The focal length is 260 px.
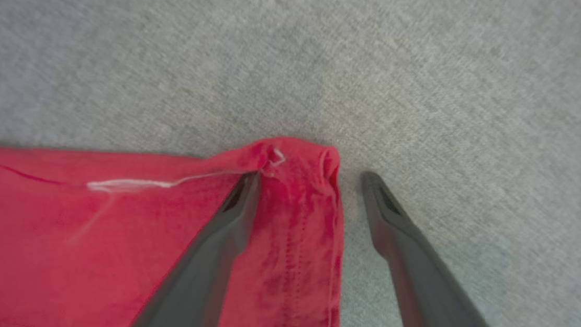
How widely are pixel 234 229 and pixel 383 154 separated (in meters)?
0.055

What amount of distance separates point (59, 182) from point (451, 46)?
0.144 metres

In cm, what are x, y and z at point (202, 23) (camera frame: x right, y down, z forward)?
(-2.7, -4.3, 7.8)

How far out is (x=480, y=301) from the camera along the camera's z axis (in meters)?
0.106

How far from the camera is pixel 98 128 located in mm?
89

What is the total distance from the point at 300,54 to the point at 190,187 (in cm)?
6.0

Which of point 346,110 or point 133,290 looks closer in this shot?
point 346,110

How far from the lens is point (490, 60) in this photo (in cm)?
8.0

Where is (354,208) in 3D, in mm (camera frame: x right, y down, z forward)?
(24, 17, 96)

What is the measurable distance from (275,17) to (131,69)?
50 mm

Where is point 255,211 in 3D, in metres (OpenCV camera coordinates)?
(-0.012, 0.017, 0.091)

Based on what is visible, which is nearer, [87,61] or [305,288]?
[87,61]

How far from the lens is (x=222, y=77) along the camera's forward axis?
0.083m

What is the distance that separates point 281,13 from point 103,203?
0.093 m

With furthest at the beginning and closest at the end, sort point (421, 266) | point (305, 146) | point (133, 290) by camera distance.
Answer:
point (133, 290), point (305, 146), point (421, 266)

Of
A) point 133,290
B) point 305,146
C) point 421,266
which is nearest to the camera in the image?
point 421,266

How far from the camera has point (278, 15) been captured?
0.077m

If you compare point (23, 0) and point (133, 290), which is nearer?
point (23, 0)

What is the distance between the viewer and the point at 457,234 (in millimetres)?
97

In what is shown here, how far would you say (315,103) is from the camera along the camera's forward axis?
0.084 metres

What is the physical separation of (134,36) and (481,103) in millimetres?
116

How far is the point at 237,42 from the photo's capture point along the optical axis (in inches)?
3.13

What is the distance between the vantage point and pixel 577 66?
0.080 m
